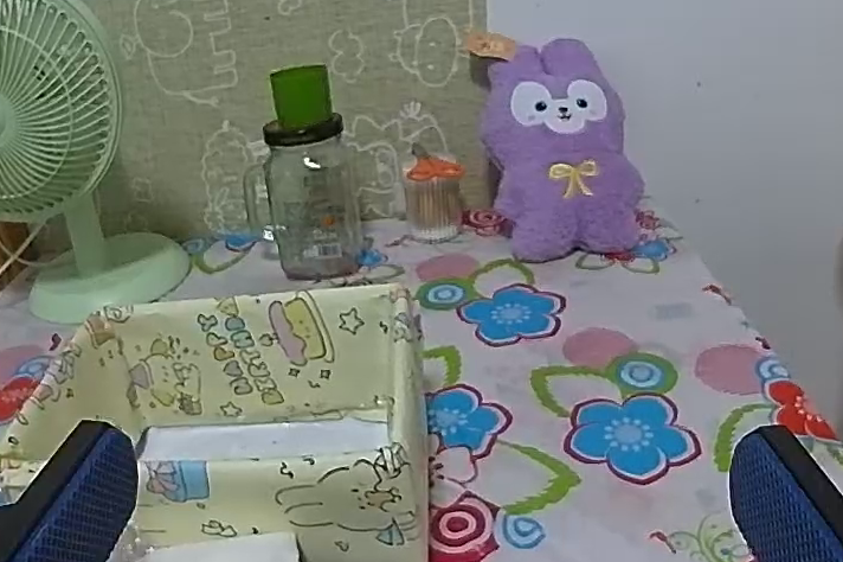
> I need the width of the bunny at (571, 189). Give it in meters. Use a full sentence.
For the bunny at (571, 189), the width is 0.118 meters.
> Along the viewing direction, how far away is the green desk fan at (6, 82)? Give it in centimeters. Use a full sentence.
The z-distance from the camera to the green desk fan at (6, 82) is 49.7 centimeters.
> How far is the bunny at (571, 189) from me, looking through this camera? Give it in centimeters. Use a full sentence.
Seen from the camera, the bunny at (571, 189) lies at a depth of 63.2 centimeters.
